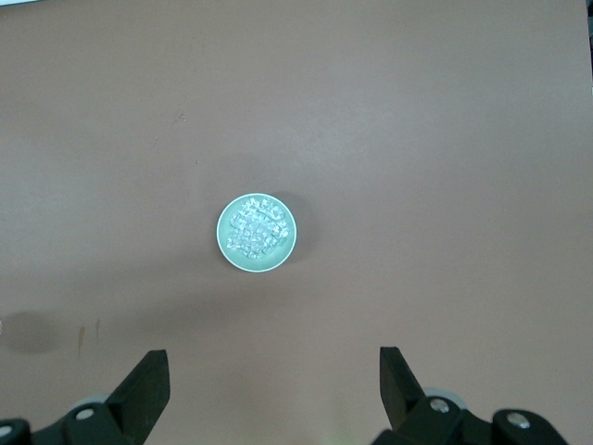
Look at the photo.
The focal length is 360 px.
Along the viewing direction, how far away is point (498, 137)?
roughly 65cm
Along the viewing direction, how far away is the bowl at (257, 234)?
roughly 63cm
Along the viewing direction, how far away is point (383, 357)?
roughly 14cm
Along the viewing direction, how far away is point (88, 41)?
roughly 61cm
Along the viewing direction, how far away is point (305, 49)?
roughly 62cm
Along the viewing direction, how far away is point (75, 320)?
roughly 66cm
